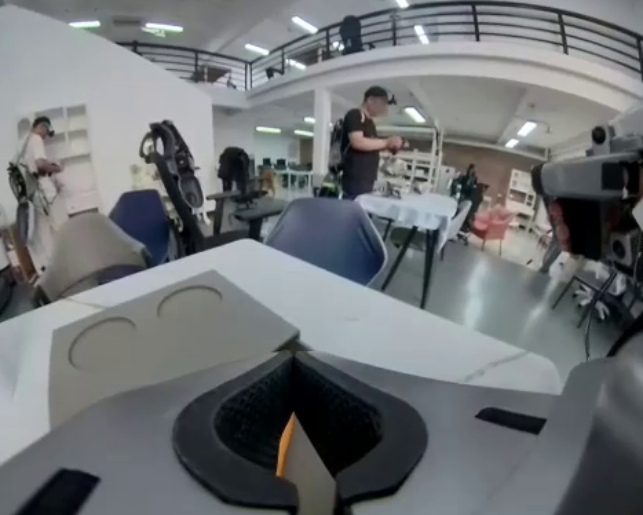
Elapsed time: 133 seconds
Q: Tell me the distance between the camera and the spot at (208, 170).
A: approx. 114.7 inches
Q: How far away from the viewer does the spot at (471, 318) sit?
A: approx. 65.6 inches
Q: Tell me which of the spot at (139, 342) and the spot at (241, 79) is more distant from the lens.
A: the spot at (241, 79)
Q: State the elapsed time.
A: 133 seconds
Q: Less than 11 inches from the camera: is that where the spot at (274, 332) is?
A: yep
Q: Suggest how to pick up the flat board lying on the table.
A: Grip it by one of its outer edges and lift it slowly, keeping it level.
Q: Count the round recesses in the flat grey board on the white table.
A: There are two round recesses in the board.
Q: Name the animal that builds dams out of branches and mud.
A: The beaver
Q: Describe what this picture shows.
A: A gripper is held near a white table with a grey board on it, in a bright, open workspace with chairs, people standing in the background and a railed upper level.
